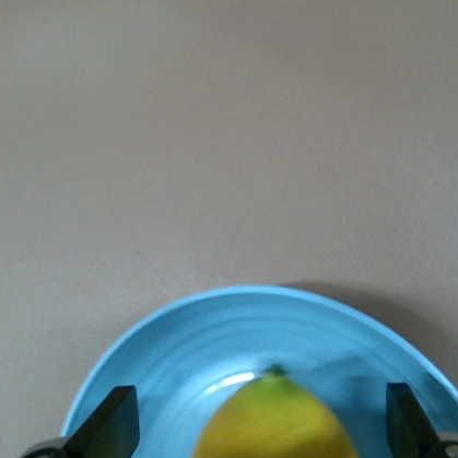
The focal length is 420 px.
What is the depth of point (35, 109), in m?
0.248
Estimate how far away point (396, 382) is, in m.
0.162
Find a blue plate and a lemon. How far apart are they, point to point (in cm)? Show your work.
Blue plate: at (164, 349), depth ≈ 18.1 cm
Lemon: at (276, 439), depth ≈ 15.0 cm
Gap across the image ≈ 5.4 cm
Depth gap = 18.1 − 15.0 = 3.1 cm
Distance = √(gap across the image² + depth gap²) = √(5.4² + 3.1²) = 6.2 cm
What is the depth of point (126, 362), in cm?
17.9
